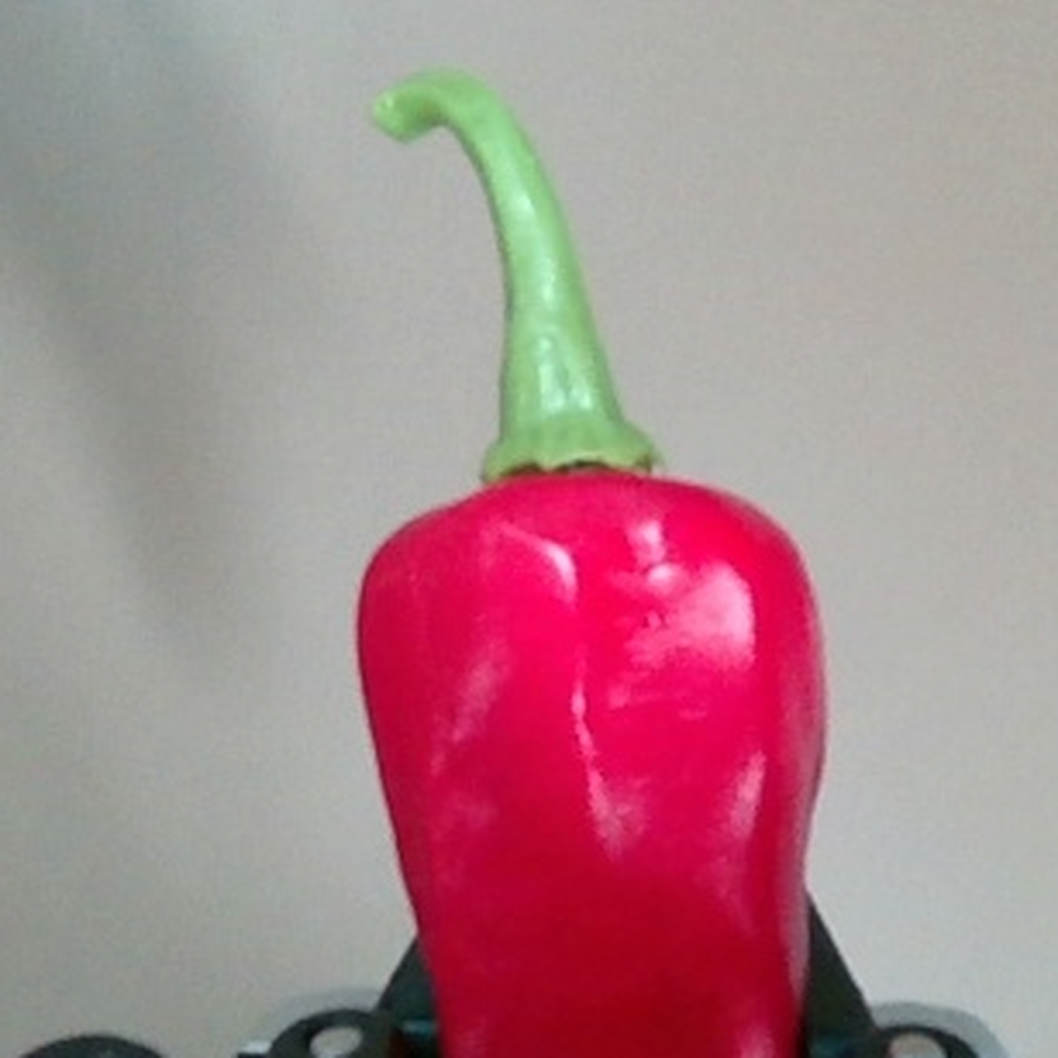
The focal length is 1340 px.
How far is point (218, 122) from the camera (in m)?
0.35
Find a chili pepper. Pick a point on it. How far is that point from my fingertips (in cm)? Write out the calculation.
Where the fingertips would meet: pixel (633, 995), depth ≈ 16.4 cm
Chili pepper: pixel (587, 639), depth ≈ 10.7 cm
Forward = object depth - fingertip depth = 10.7 - 16.4 = -5.7 cm
Right of the fingertips ≈ 0.0 cm
Down from the fingertips ≈ -5.0 cm
Distance = √(forward² + right² + down²) = √((-5.7)² + 0.0² + (-5.0)²) = 7.6 cm
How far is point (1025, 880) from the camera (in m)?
0.45
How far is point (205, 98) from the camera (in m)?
0.35
